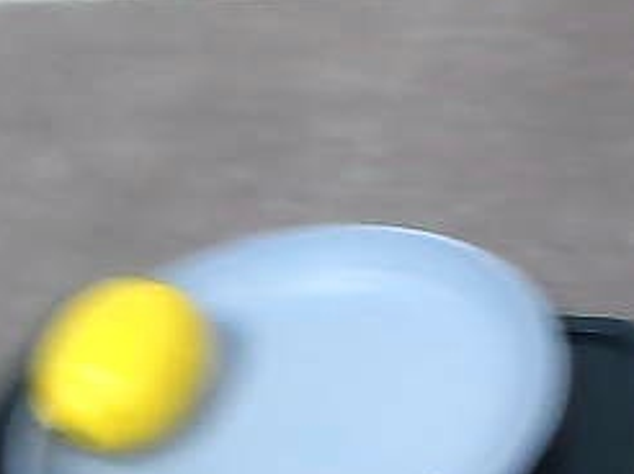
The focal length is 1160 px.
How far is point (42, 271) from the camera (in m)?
0.570
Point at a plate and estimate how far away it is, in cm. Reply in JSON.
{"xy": [395, 361], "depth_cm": 46.4}
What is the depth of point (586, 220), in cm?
54.3
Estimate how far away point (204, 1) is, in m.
0.802
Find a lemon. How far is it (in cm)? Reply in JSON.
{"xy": [127, 354], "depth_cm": 42.2}
